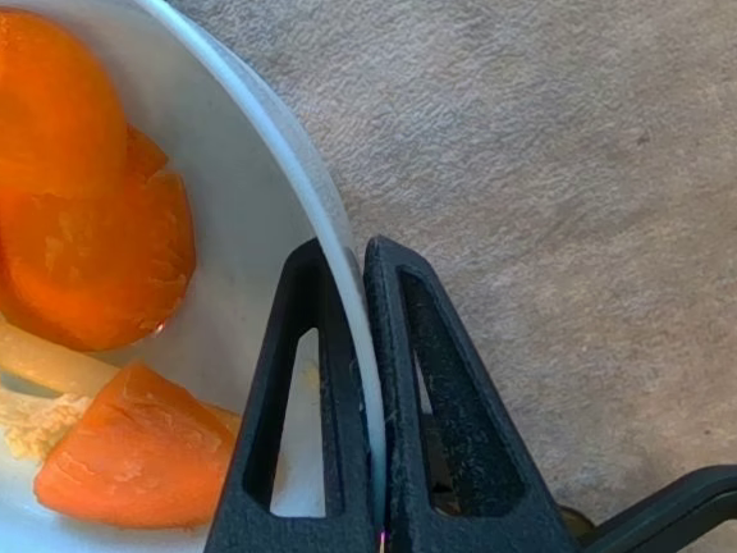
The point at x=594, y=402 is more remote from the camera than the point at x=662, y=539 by 55.0 centimeters.
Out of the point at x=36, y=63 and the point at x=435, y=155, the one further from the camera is the point at x=435, y=155.
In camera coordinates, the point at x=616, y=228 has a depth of 77.0 centimeters.
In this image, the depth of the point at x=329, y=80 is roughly 72.8 centimeters.
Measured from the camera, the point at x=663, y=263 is 78.0 centimeters away.
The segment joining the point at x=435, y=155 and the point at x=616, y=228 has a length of 17.8 centimeters.
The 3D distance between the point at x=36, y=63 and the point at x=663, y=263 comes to 73.6 centimeters.
